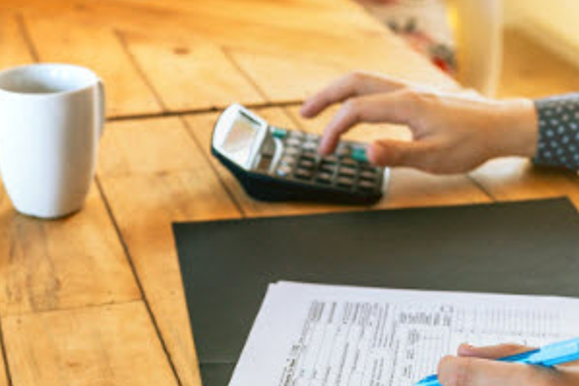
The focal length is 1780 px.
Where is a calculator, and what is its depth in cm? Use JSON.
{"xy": [293, 163], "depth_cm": 126.0}
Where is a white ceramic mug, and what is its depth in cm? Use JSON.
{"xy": [47, 134], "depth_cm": 118.3}
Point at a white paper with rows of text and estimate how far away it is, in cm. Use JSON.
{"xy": [405, 338], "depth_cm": 105.3}
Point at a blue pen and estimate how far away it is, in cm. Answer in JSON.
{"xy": [535, 357], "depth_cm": 93.8}
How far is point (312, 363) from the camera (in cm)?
103.0
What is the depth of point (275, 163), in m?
1.256
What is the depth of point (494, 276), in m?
1.136
